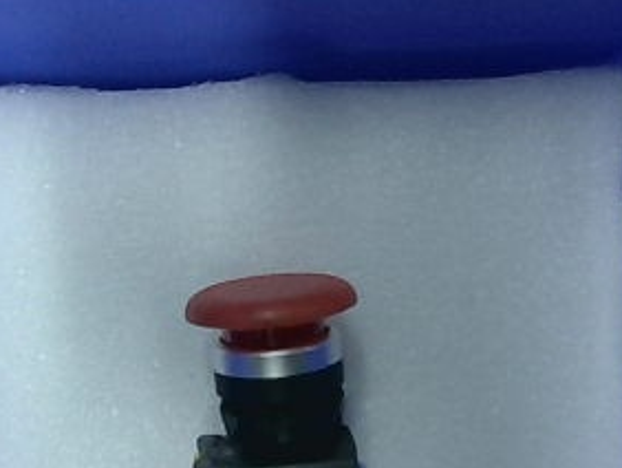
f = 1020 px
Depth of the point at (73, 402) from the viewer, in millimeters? 248 millimeters.
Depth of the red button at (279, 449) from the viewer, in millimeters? 228 millimeters.
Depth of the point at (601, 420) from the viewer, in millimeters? 253 millimeters.
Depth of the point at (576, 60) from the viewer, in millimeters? 245 millimeters.
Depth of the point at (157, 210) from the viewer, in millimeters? 246 millimeters.
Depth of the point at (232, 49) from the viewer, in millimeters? 237 millimeters.
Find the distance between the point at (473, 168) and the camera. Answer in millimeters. Roughly 248 millimeters from the viewpoint.
